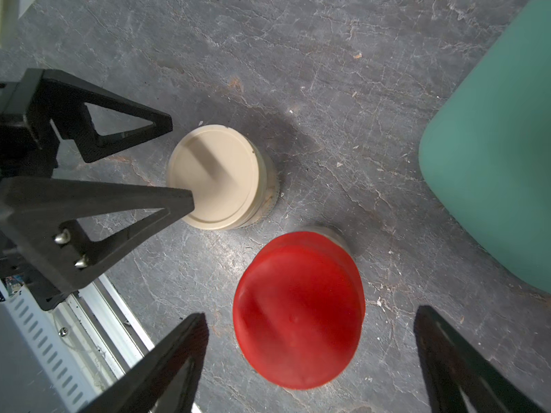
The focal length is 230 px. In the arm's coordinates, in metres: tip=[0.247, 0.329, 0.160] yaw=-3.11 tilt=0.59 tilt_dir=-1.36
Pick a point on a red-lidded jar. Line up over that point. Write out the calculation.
Red-lidded jar: at (299, 307)
Where the gripper would land: (310, 318)
Offset right in the image ≈ -0.006 m
Offset up in the image ≈ 0.004 m
Image right, in the arm's axes = (cos(yaw), sin(yaw)) = (cos(-3.11), sin(-3.11)) = (-1.000, -0.032)
Image up, in the arm's axes = (-sin(yaw), cos(yaw)) = (0.032, -1.000)
Move = offset right × image right + offset up × image up = -0.006 × (-1.000, -0.032) + 0.004 × (0.032, -1.000) = (0.006, -0.004) m
Goal = tip + move = (0.247, 0.329) + (0.006, -0.004) = (0.253, 0.325) m
Distance to move = √(0.006² + (-0.004)²) = 0.007 m
Already lined up (within 0.02 m)? 0.007 < 0.02, so yes
